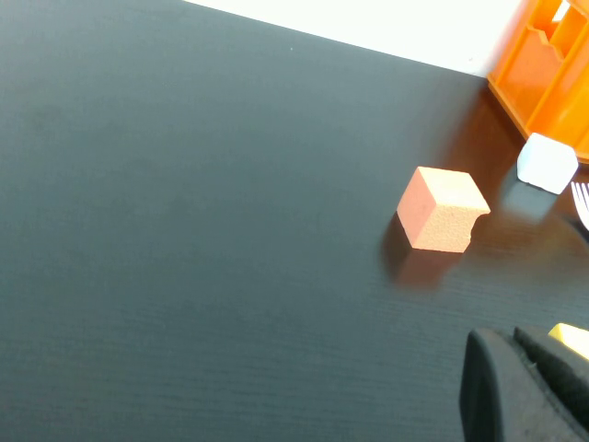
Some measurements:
Input: What is the depth value of the surface at <490, 260>, in inches? Round it.
Output: 14
Input: What is the depth value of the surface at <370, 63>, in inches? Round it.
Output: 22
Input: What is the depth value of the surface at <397, 418>, in inches? Round it.
Output: 10
Input: What is the depth value of the surface at <234, 378>, in inches? Round it.
Output: 10
Input: What is the depth value of the surface at <233, 196>, in inches? Round it.
Output: 13
Input: What is the depth value of the surface at <587, 221>, in inches? Round it.
Output: 17
